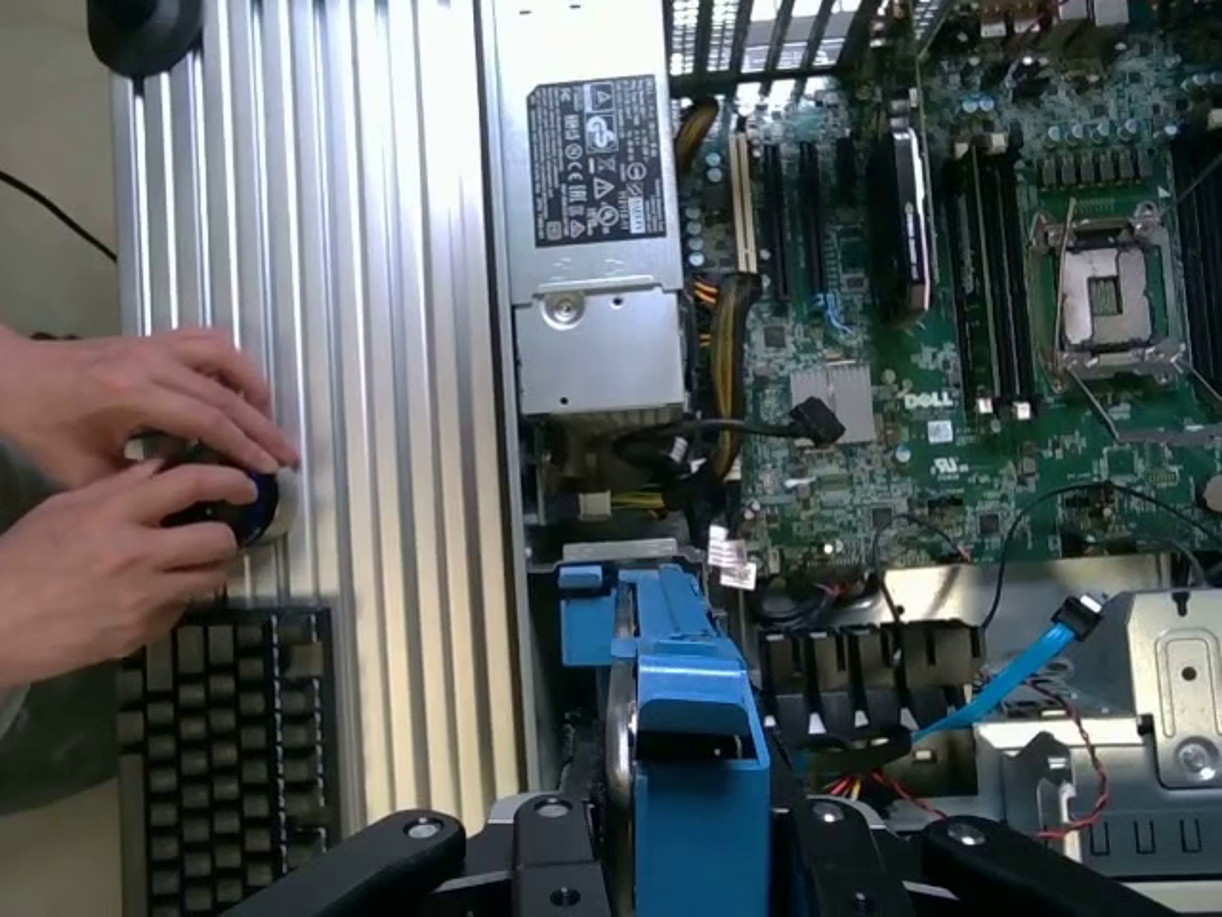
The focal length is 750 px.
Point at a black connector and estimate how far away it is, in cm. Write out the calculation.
Location: (812, 415)
Opposite edges: (799, 403), (836, 440)
Size in pixels = sqrt((836 - 799)**2 + (440 - 403)**2) = 52 px
Physical size ~ 2.5 cm
Distance from the camera = focal length * physical size / size in pixels = 750 * 2.5 / 52 = 36.1 cm
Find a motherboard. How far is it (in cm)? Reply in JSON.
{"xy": [974, 218], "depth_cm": 41.0}
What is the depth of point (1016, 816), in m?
0.323
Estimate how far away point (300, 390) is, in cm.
47.1
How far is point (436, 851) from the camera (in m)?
0.091
